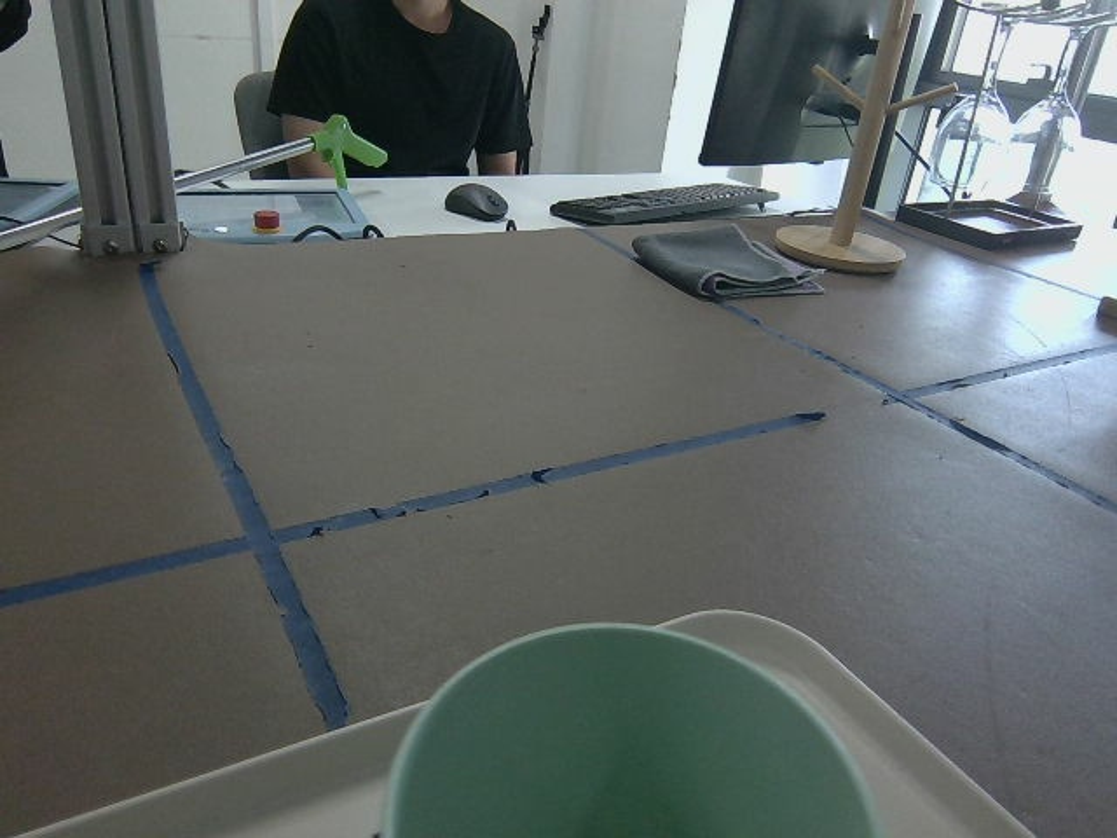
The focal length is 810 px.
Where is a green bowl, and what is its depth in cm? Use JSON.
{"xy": [583, 732], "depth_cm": 18.7}
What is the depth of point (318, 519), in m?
0.344
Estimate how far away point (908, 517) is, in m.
0.394
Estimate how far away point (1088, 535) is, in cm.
39.6
